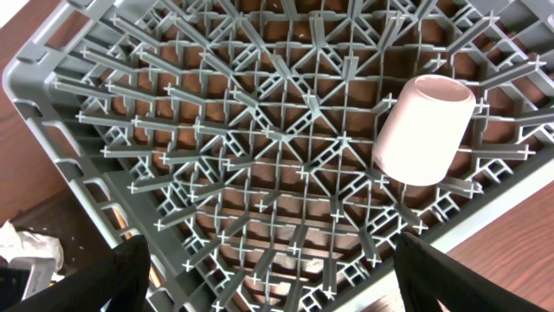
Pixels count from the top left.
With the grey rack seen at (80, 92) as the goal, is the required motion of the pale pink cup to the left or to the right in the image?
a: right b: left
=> b
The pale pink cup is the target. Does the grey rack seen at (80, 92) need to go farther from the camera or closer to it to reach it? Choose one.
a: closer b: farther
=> a
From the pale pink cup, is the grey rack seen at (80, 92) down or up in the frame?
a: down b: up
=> b
